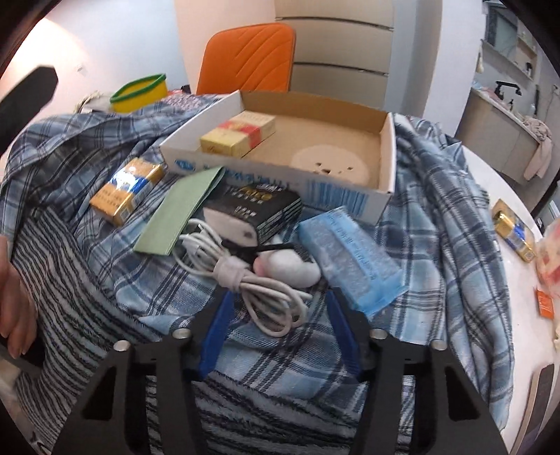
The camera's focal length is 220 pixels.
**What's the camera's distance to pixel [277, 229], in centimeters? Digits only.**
14.6

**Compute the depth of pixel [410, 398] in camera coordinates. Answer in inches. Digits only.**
3.5

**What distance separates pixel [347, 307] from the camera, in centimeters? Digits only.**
9.4

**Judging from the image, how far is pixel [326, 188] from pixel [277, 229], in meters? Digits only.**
0.053

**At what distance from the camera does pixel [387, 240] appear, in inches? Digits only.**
6.5

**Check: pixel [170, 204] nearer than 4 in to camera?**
No.

